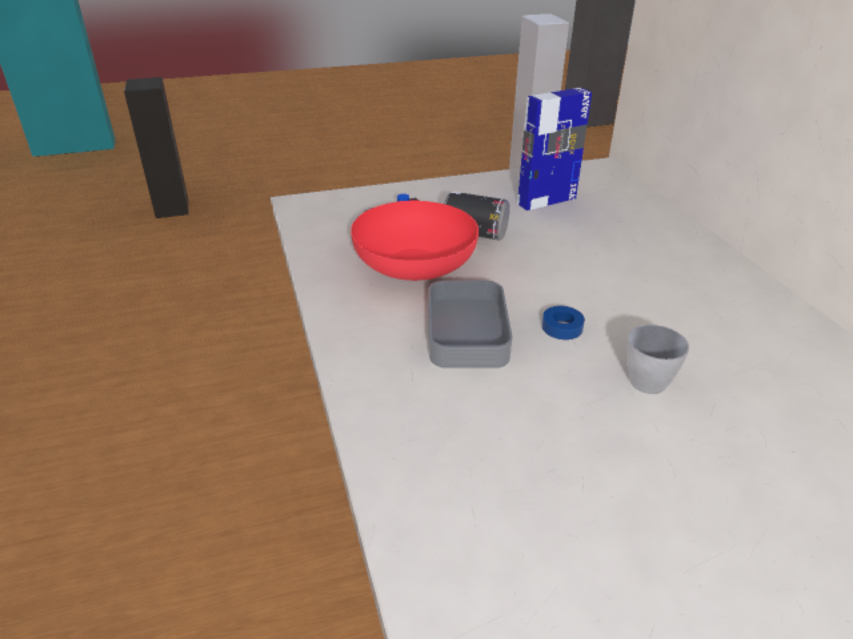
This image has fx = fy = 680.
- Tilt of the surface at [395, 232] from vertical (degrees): 50
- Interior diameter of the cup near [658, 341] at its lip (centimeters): 7
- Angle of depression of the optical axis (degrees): 36
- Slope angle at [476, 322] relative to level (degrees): 0
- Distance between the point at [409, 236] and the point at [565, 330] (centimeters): 36
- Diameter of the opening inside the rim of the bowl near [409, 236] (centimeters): 21
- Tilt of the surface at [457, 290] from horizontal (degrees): 90
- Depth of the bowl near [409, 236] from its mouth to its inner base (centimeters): 7
